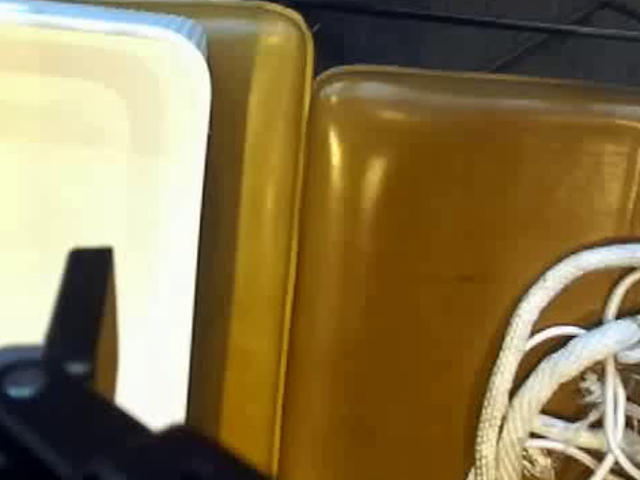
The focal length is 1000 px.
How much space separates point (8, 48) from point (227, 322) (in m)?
0.220

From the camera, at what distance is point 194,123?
1.502 ft

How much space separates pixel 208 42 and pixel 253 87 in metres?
0.038

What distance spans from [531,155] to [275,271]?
0.578 feet

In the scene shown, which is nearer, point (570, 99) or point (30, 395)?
point (30, 395)

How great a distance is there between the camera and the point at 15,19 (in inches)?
18.51

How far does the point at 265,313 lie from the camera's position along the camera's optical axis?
0.642 metres

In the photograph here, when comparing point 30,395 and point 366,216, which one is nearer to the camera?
point 30,395

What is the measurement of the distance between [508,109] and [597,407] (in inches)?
8.35

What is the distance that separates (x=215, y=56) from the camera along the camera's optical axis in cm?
59.0

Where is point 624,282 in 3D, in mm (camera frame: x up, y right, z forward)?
(-26, 192, 666)

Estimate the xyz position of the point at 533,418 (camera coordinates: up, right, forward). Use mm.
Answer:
(-116, 138, 685)

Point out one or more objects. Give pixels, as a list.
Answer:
- rope (568, 381)

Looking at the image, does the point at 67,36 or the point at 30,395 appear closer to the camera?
the point at 30,395

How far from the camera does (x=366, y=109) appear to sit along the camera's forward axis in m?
0.611

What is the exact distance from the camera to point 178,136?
601 millimetres

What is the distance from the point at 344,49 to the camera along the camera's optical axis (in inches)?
50.98

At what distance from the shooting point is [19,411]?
0.354 feet
